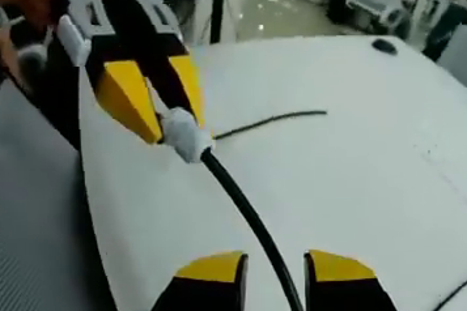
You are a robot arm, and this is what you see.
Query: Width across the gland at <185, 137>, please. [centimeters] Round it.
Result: 2cm
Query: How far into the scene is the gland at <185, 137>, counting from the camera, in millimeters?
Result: 139mm
